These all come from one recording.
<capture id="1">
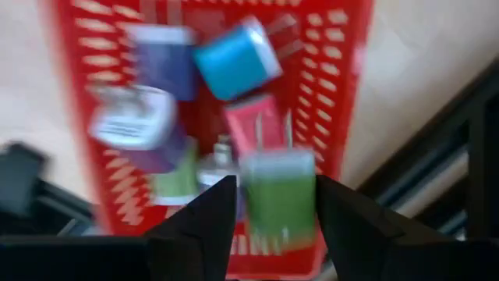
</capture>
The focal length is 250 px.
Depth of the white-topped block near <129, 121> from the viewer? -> about 11.0 centimeters
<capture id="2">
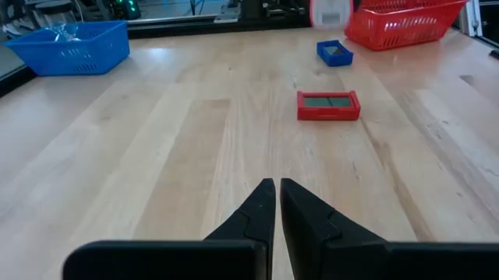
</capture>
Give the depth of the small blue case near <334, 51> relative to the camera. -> about 37.4 centimeters
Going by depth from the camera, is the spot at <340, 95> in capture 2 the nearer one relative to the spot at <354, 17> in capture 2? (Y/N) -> Y
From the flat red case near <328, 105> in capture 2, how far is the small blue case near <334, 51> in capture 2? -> about 15.8 centimeters
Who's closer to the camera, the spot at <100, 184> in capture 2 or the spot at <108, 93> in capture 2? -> the spot at <100, 184> in capture 2
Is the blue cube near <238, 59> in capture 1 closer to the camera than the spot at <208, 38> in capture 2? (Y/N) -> Y
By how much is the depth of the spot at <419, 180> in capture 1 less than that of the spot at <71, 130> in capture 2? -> 11.5 centimeters
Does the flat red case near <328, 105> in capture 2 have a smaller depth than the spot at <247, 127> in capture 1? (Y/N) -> N
